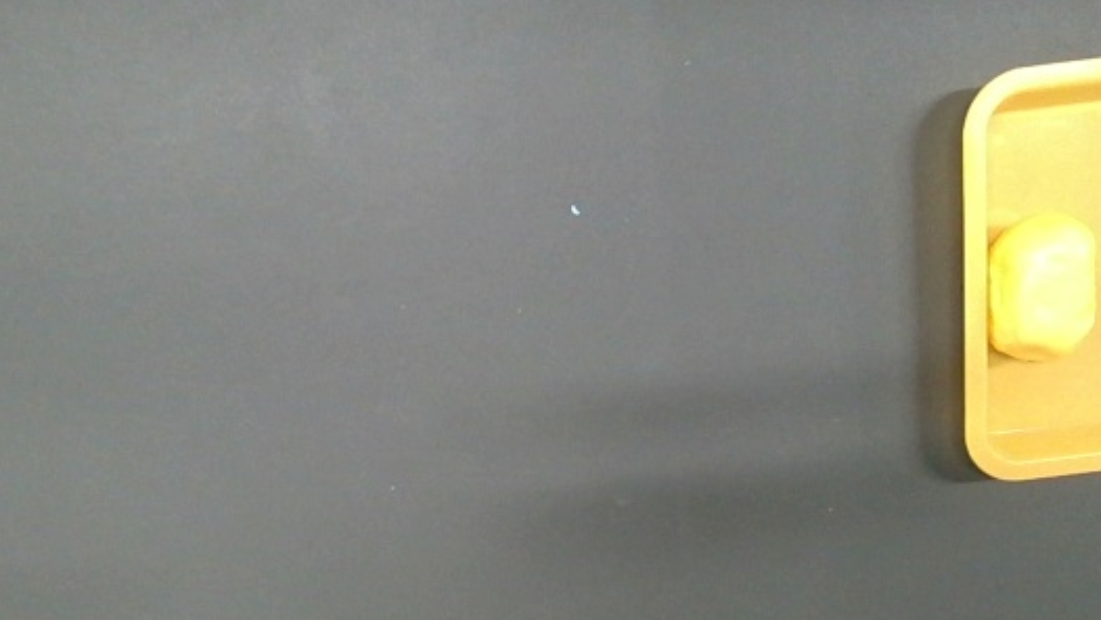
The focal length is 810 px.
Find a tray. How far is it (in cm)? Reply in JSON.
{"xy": [1085, 139], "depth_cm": 51.7}
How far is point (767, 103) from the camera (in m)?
0.511
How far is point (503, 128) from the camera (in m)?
0.512
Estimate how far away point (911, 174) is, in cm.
52.2
